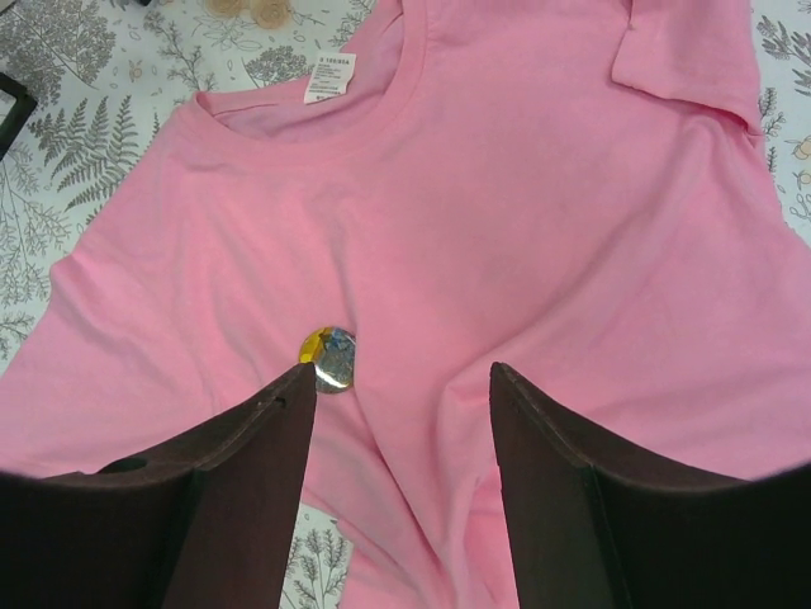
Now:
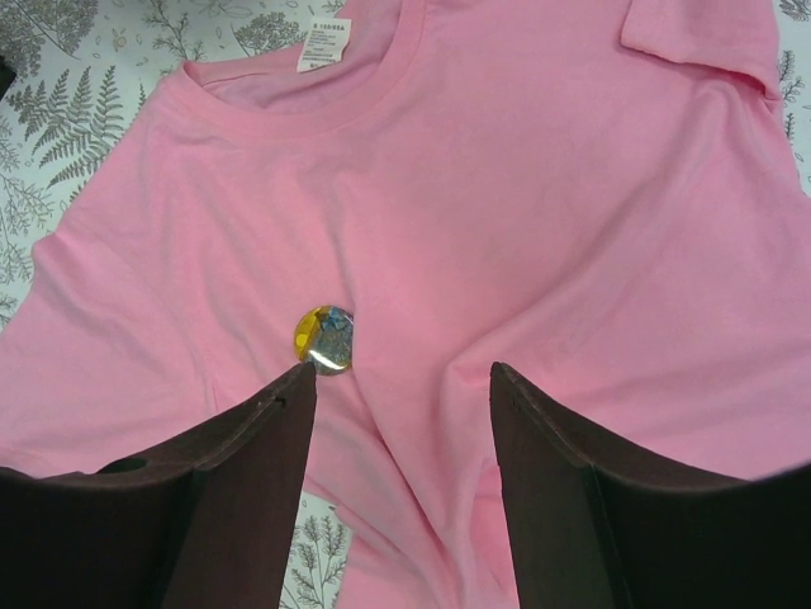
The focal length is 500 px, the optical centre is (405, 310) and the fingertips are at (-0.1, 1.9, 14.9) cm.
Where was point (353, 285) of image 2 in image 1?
[355, 307]
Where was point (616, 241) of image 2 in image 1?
[607, 268]
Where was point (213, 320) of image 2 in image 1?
[221, 339]
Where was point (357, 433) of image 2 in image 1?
[358, 450]
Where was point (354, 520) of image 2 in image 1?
[354, 534]
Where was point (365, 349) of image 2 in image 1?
[366, 369]
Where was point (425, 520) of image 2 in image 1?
[421, 535]
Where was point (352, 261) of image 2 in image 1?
[355, 285]
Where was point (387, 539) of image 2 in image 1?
[385, 553]
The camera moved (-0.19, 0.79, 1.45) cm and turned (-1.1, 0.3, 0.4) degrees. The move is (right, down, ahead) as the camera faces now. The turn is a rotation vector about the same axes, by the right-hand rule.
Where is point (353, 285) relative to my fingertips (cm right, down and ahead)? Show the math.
Match in image 1: (355, 307)
Lens distortion: small
With the camera's turn undone = (355, 307) rotated by (1.1, -0.3, -0.4) degrees = (352, 298)
Shift in y = 298 - 285 = 13 px
Pixels from centre = 298 - 310 = -12 px
Depth = (focal length × move down - pixels from centre × move ahead) / shift = (500 × 0.79 - (-12) × 1.45) / 13 = (395 - (-17.4)) / 13 = 412.4 / 13 = 31.7 cm
Right of the camera = (x - centre x) × depth / focal length = (353 - 405) × 31.7 / 500 = -3.3 cm
Down from the camera = (y - centre y) × depth / focal length = (285 - 310) × 31.7 / 500 = -1.6 cm
Offset = (right, down, depth) - fingertips = (-3.3, -1.6, 31.7) - (-0.1, 1.9, 14.9) = (-3.2, -3.5, 16.8) cm
Is that point where the fingertips would close? no
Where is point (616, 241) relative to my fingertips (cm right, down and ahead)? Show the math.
Match in image 1: (607, 268)
Lens distortion: small
With the camera's turn undone = (607, 268) rotated by (1.1, -0.3, -0.4) degrees = (604, 257)
Shift in y = 257 - 241 = 16 px
Pixels from centre = 257 - 310 = -53 px
Depth = (focal length × move down - pixels from centre × move ahead) / shift = (500 × 0.79 - (-53) × 1.45) / 16 = (395 - (-76.85)) / 16 = 471.85 / 16 = 29.5 cm
Right of the camera = (x - centre x) × depth / focal length = (616 - 405) × 29.5 / 500 = 12.4 cm
Down from the camera = (y - centre y) × depth / focal length = (241 - 310) × 29.5 / 500 = -4.1 cm
Offset = (right, down, depth) - fingertips = (12.4, -4.1, 29.5) - (-0.1, 1.9, 14.9) = (12.5, -6.0, 14.6) cm
Is that point where the fingertips would close? no
